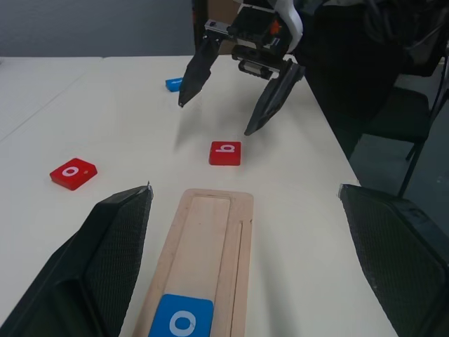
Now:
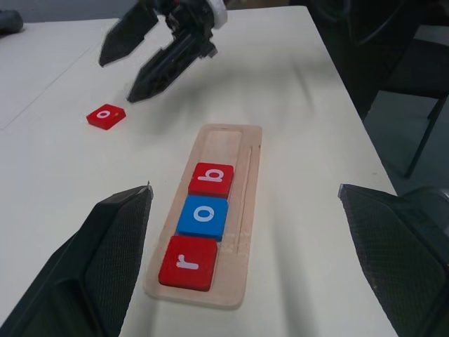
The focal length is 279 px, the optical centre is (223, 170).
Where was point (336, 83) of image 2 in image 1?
[331, 141]
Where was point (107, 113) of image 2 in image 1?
[75, 170]
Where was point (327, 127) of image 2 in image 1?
[326, 195]
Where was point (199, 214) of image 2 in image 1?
[177, 324]
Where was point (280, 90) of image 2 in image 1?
[272, 148]
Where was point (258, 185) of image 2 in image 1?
[250, 274]
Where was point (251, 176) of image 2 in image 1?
[242, 262]
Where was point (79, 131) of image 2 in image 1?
[40, 191]
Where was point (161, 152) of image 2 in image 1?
hidden
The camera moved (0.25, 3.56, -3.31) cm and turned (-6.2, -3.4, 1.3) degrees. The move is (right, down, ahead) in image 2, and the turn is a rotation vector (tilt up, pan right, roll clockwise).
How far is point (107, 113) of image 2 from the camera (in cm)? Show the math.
Same point in image 1: (75, 170)
Lens distortion: small
Without the rotation = (75, 170) rotated by (6.2, 3.4, -1.3) degrees = (95, 143)
Shift in y = 143 - 113 = 30 px
Pixels from centre = 143 - 170 = -27 px
Depth = (focal length × move down - pixels from centre × move ahead) / shift = (279 × 3.56 - (-27) × (-3.31)) / 30 = (993.24 - 89.37) / 30 = 903.87 / 30 = 30.1 cm
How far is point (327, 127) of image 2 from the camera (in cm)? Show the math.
Same point in image 1: (326, 195)
Lens distortion: small
Without the rotation = (326, 195) rotated by (6.2, 3.4, -1.3) degrees = (345, 162)
Shift in y = 162 - 127 = 35 px
Pixels from centre = 162 - 170 = -8 px
Depth = (focal length × move down - pixels from centre × move ahead) / shift = (279 × 3.56 - (-8) × (-3.31)) / 35 = (993.24 - 26.48) / 35 = 966.76 / 35 = 27.6 cm
